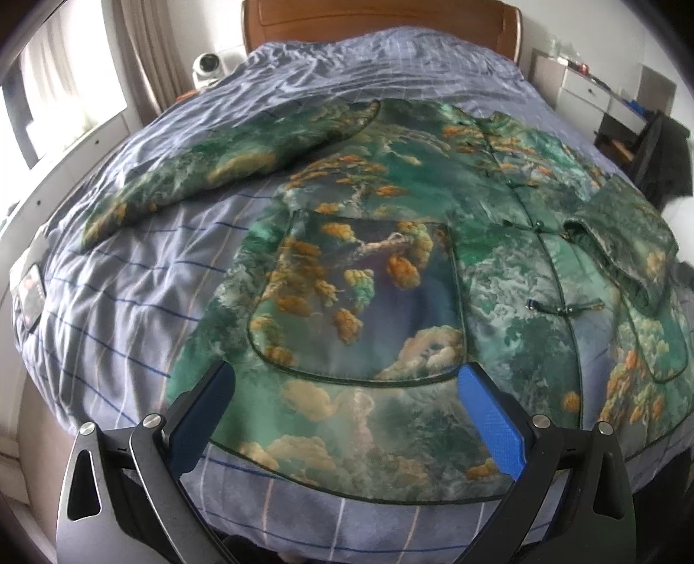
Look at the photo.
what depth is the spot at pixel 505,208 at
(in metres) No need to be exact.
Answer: 0.23 metres
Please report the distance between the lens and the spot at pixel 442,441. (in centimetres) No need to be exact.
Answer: 12 centimetres
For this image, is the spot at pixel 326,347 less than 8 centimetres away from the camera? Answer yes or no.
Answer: No
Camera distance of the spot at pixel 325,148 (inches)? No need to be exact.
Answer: 12 inches
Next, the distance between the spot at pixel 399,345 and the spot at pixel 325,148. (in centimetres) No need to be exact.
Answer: 27 centimetres
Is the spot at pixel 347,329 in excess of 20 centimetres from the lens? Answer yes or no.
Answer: No
